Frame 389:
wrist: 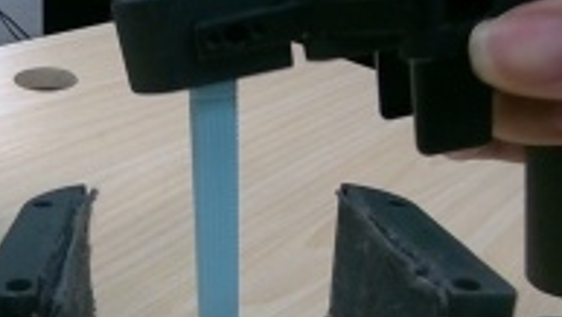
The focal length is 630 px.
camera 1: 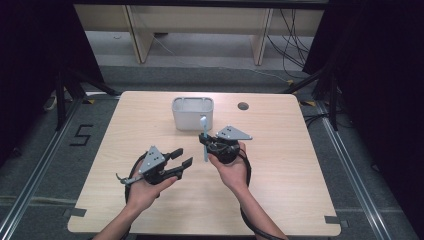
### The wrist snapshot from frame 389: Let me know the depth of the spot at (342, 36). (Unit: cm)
14.4 cm

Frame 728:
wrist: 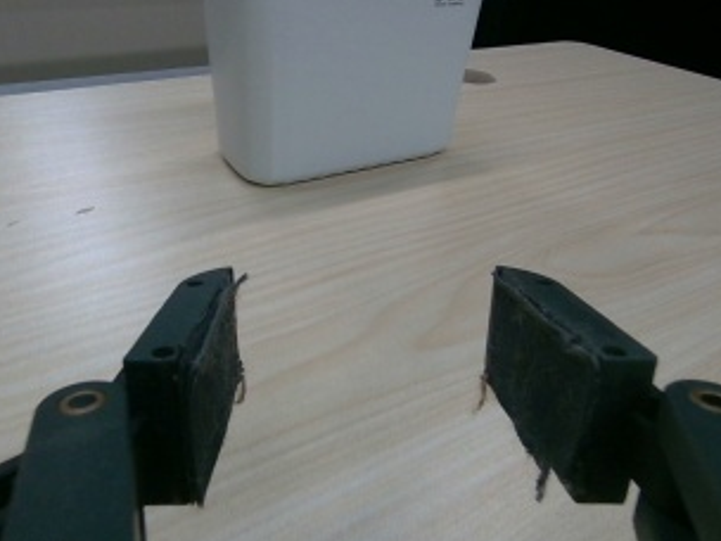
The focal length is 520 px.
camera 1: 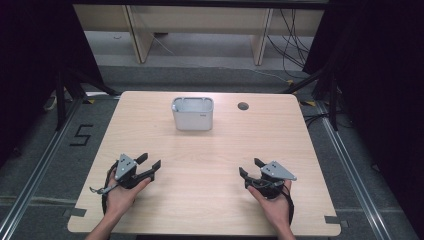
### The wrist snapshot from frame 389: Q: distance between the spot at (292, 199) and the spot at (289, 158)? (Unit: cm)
5.2 cm

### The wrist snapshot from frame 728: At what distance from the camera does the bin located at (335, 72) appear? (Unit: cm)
25.9 cm

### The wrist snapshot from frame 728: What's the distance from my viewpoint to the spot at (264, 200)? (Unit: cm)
27.0 cm

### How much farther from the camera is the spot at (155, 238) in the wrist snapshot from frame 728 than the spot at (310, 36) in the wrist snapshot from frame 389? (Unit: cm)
8.7 cm

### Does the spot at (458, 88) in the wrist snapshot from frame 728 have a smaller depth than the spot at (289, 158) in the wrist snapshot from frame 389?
yes

